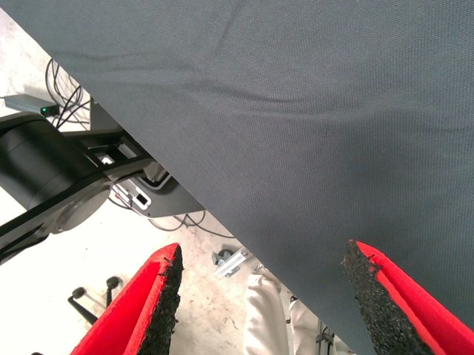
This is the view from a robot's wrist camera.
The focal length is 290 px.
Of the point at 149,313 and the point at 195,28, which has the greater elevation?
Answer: It's the point at 149,313.
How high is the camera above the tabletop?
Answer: It's 158 mm up.
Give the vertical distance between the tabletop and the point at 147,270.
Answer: It's 105 mm up.
